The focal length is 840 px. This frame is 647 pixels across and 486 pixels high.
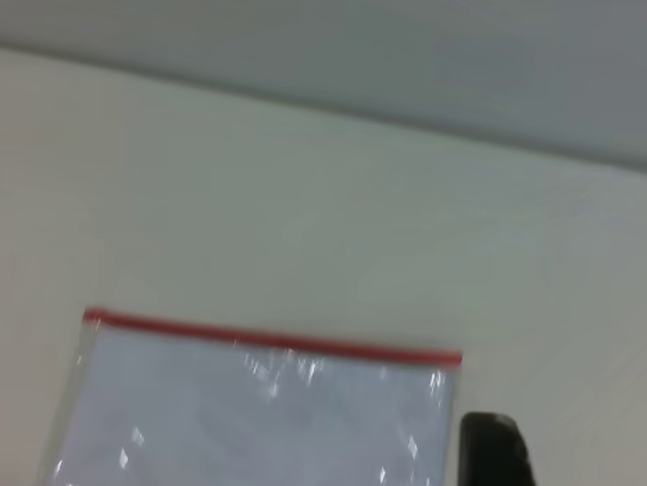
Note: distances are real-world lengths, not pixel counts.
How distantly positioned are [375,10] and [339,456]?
36.0cm

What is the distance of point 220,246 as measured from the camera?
755 mm

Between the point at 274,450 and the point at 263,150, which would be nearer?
the point at 274,450

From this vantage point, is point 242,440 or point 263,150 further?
point 263,150

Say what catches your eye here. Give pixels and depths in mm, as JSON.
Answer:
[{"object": "grey wall", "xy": [456, 11], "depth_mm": 669}, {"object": "zipper", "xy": [270, 343], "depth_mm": 711}]

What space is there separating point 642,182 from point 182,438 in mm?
453

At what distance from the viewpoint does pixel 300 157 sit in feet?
2.589

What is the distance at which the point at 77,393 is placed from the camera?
70.7cm

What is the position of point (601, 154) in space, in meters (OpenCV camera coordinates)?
(0.262, -0.083, 0.795)

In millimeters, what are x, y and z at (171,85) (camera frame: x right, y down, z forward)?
(-150, -156, 839)

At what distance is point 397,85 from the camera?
77.5 cm

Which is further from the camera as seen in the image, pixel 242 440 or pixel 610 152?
pixel 610 152

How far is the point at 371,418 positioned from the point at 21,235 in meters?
0.360

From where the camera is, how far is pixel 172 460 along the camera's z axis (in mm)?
675

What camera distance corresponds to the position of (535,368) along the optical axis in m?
0.682

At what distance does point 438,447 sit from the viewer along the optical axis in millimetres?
661

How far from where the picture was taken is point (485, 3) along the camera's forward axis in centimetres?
65.1

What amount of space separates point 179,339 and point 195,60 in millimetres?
278
